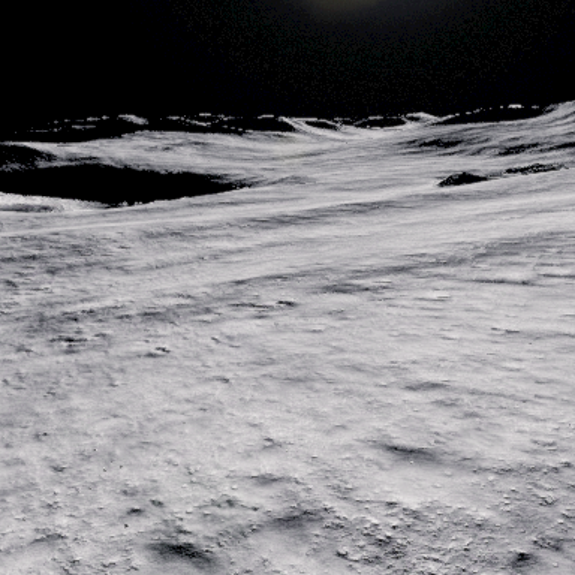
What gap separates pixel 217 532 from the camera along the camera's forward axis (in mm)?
7688

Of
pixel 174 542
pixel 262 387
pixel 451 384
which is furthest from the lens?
pixel 262 387

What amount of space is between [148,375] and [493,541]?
1021cm

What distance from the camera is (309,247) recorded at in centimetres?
3557

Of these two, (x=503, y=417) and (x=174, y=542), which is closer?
(x=174, y=542)

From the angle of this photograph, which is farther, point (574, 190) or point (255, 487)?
point (574, 190)

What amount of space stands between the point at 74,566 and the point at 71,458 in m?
3.41

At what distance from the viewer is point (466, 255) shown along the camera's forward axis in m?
24.5

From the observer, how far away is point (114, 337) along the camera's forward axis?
1897 cm

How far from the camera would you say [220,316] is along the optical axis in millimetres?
19675

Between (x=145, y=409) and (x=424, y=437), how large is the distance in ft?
21.9

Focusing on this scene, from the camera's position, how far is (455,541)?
699 centimetres

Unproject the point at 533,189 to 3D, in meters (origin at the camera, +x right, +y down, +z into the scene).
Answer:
(27.87, -11.33, 54.48)

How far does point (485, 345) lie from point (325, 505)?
24.3 ft

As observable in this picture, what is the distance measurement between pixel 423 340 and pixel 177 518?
8603mm

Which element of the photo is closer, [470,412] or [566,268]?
[470,412]

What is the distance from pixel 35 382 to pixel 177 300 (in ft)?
30.2

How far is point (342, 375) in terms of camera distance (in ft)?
41.5

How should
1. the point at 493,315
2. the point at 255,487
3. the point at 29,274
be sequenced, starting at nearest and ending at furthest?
1. the point at 255,487
2. the point at 493,315
3. the point at 29,274

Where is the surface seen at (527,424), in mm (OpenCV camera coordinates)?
(4462, 2489, 9490)

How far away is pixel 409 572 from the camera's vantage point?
658cm

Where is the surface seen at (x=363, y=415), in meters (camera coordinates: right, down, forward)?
(1.57, 2.63, 10.56)

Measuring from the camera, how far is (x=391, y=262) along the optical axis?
2515 cm
